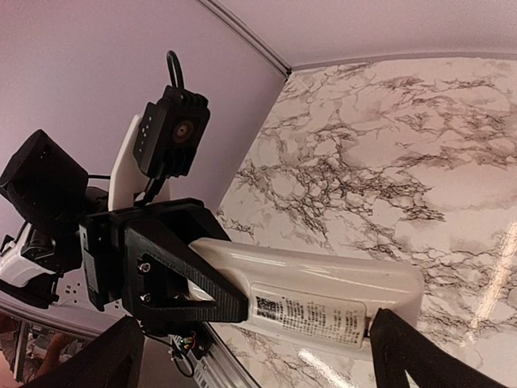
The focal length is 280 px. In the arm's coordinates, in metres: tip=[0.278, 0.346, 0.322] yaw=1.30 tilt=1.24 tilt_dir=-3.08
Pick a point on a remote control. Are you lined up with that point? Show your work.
Remote control: pixel (323, 296)
Spot straight below the gripper: (306, 336)
Offset right in the picture ≈ 0.015 m
Offset up in the picture ≈ 0.014 m
Picture right, in the arm's axes = (cos(yaw), sin(yaw)) = (cos(1.30), sin(1.30)) = (0.267, 0.964)
Picture up, in the arm's axes = (-sin(yaw), cos(yaw)) = (-0.964, 0.267)
Move = offset right · picture right + offset up · picture up = 0.015 · (0.267, 0.964) + 0.014 · (-0.964, 0.267) = (-0.009, 0.018) m
New position = tip + move = (0.278, 0.346) + (-0.009, 0.018) = (0.269, 0.364) m
Length of the move = √((-0.009)² + 0.018²) = 0.02012 m
Lined up (within 0.02 m)? 0.02012 ≥ 0.02, so no
